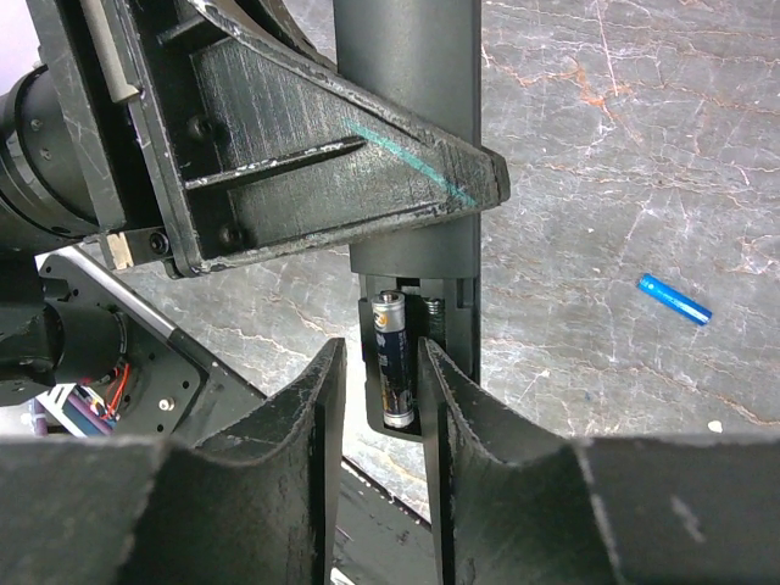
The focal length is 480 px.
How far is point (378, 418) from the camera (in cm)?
15.0
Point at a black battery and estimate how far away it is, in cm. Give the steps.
Position in the image: (391, 366)
Opposite edges: (387, 292), (401, 428)
Size in the image = sqrt((401 - 387)**2 + (428 - 292)**2) = 137 px
True size ~ 4.3 cm
Depth = focal length * true size / size in the image = 480 * 4.3 / 137 = 15.1 cm
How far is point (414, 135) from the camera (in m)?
0.116
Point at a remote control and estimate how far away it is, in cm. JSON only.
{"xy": [410, 55], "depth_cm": 11.8}
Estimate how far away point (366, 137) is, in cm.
12.0
